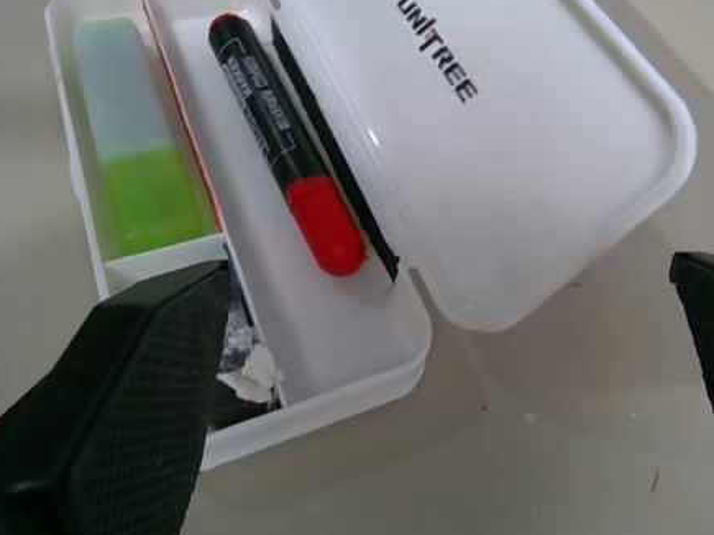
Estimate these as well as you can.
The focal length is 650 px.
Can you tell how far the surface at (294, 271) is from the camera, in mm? 218 millimeters.
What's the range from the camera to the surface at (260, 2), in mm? 278 millimeters.
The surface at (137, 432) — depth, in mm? 69 millimeters.
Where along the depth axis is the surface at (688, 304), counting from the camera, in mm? 96 millimeters.
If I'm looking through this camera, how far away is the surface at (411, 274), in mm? 213 millimeters.
